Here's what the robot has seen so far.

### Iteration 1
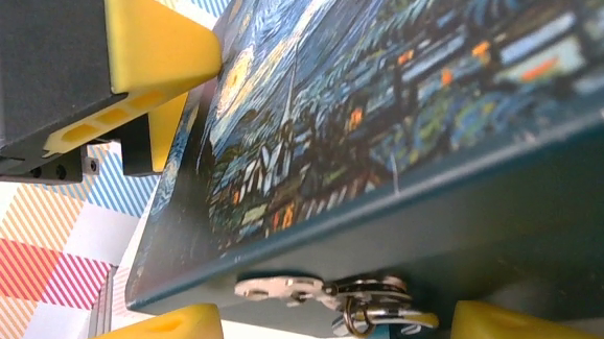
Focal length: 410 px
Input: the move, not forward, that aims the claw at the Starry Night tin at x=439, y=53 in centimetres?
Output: right: 1.2 cm and up: 6.3 cm

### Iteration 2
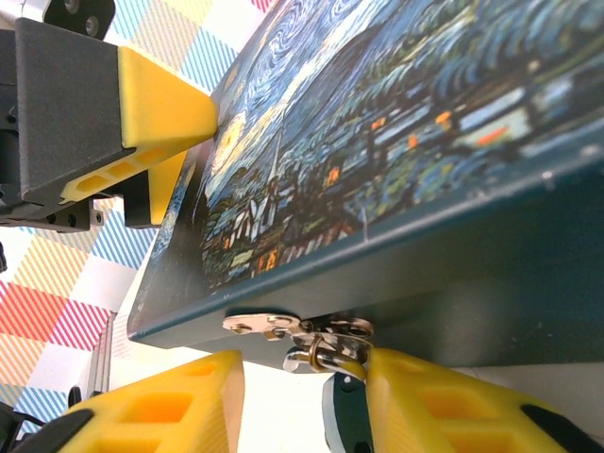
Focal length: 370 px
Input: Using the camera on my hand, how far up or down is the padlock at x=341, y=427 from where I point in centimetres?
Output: down: 1.9 cm
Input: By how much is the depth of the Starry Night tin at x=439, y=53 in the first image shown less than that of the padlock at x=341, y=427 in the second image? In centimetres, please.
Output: 4.8 cm

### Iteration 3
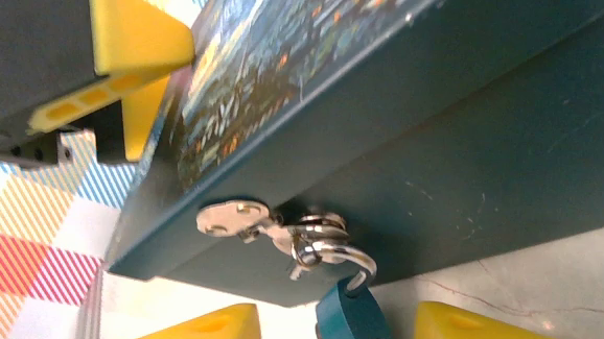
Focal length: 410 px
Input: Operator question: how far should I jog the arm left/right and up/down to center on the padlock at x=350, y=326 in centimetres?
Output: right: 0.4 cm and down: 1.5 cm
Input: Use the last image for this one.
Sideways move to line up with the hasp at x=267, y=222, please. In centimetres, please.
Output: left: 1.6 cm
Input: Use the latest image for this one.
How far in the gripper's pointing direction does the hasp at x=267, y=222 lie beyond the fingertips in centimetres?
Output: 1.0 cm
